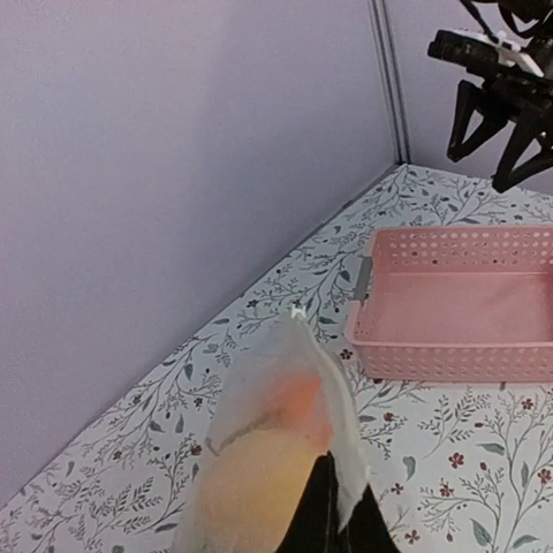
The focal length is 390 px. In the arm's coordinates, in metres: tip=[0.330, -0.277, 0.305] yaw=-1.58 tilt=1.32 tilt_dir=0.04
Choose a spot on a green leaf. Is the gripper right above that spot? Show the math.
Green leaf: pixel (482, 535)
Going straight down, the gripper lands: below the picture
Error right in the picture ≈ 0.083 m
Error up in the picture ≈ 0.028 m
Picture right, in the arm's axes = (cos(yaw), sin(yaw)) = (cos(-1.58), sin(-1.58)) = (-0.009, -1.000)
Picture up, in the arm's axes = (-sin(yaw), cos(yaw)) = (1.000, -0.009)
Move = error right · picture right + error up · picture up = 0.083 · (-0.009, -1.000) + 0.028 · (1.000, -0.009) = (0.027, -0.083) m
Goal = tip + move = (0.330, -0.277) + (0.027, -0.083) = (0.357, -0.360) m
Distance to move = √(0.027² + (-0.083)²) = 0.087 m
Lined up (within 0.02 m)? 0.087 ≥ 0.02, so no
